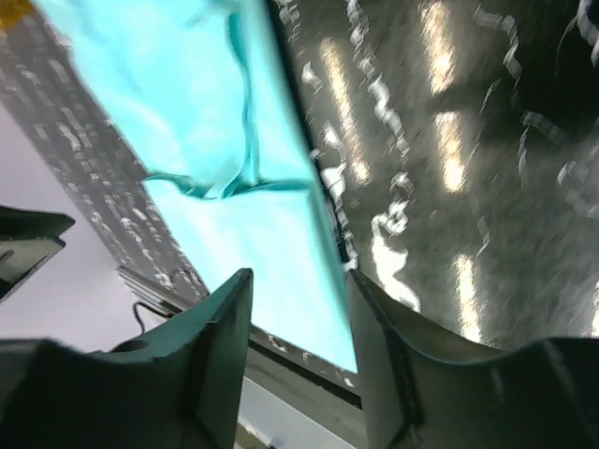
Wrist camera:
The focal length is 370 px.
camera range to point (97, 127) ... 41.1 cm
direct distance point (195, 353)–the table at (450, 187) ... 14.5 cm
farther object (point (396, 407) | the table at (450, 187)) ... the table at (450, 187)
